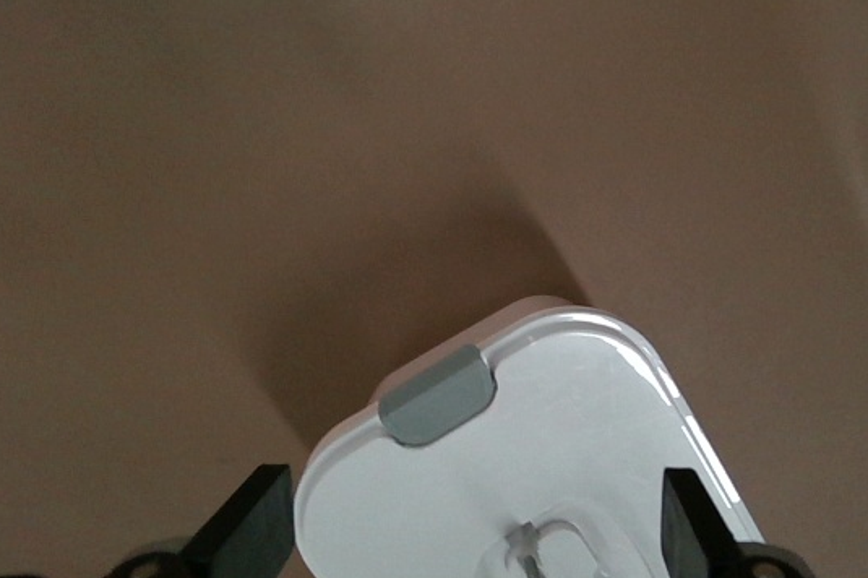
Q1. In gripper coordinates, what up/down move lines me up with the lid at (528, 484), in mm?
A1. 85 down

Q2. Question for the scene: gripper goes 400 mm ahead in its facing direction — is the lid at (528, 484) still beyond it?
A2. No

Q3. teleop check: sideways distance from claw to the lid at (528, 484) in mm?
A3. 17 right

